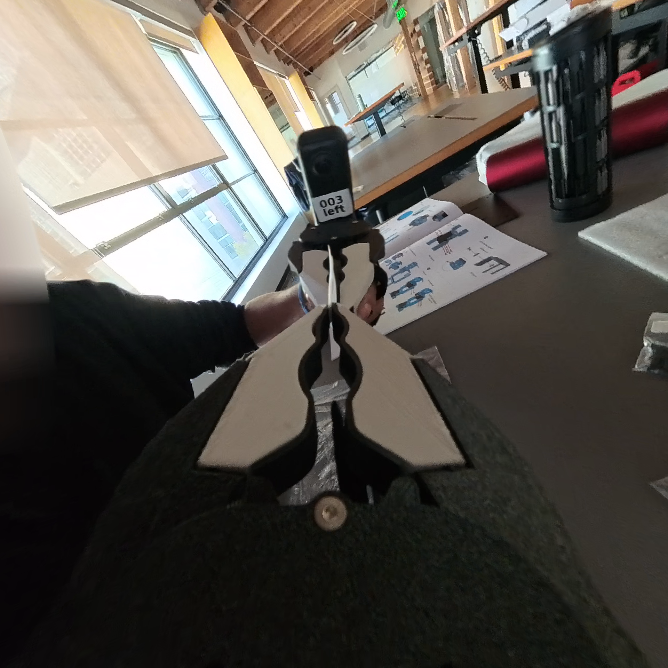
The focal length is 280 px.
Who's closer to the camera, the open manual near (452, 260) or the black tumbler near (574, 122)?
black tumbler
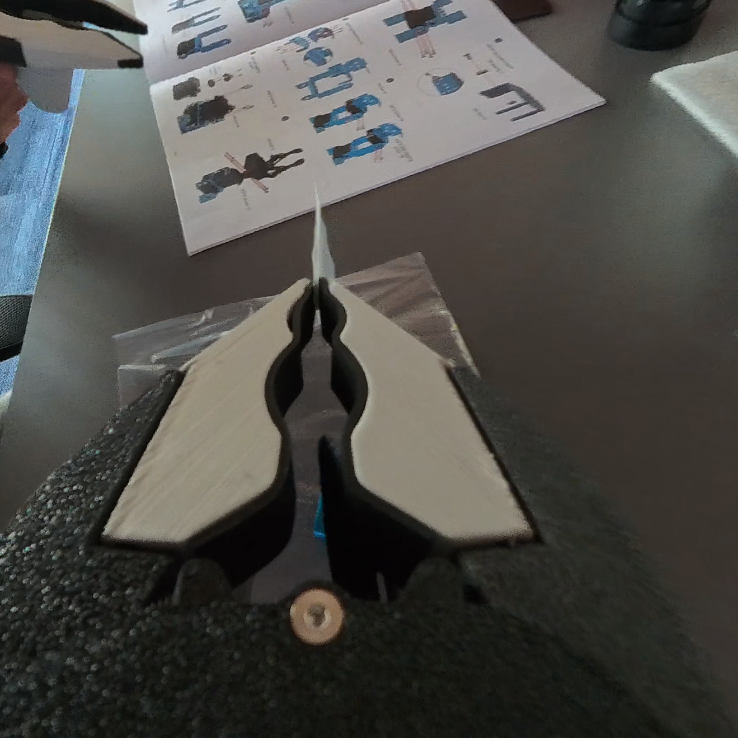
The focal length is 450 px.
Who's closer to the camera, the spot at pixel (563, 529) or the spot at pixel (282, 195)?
spot at pixel (563, 529)
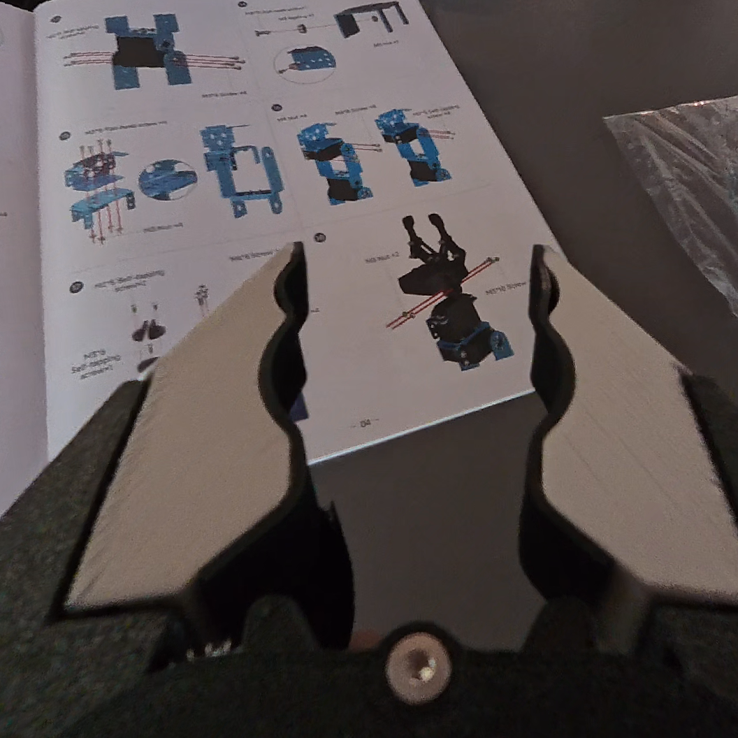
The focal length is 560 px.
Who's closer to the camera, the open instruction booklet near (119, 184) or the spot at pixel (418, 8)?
open instruction booklet near (119, 184)
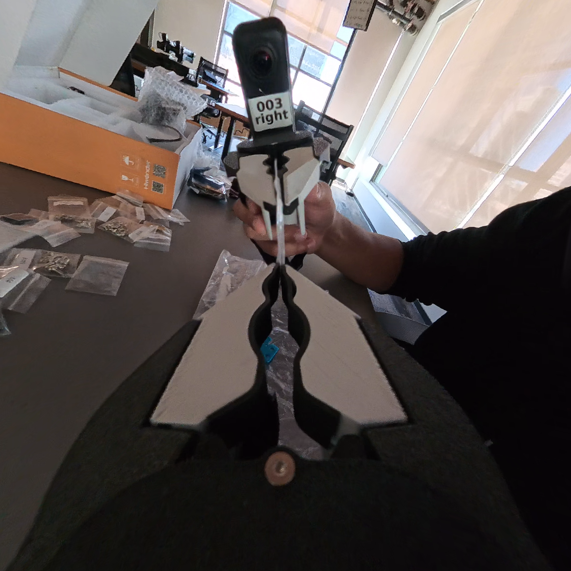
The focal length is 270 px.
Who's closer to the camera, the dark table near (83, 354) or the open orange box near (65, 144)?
dark table
